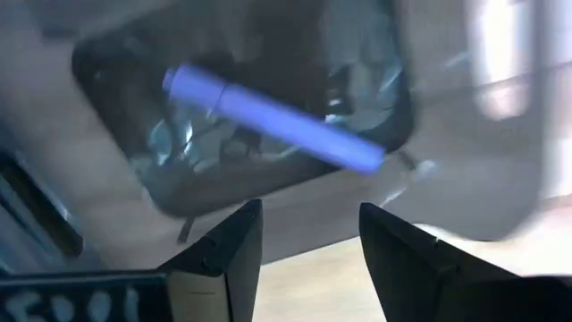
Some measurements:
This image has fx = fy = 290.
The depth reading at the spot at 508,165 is 8 in.
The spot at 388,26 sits 6 in from the camera.
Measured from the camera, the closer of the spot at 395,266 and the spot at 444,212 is the spot at 395,266.
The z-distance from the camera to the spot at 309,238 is 8 in.
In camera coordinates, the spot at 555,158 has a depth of 7 in.
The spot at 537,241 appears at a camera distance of 9 in.
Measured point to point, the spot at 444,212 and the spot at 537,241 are 3 in apart.
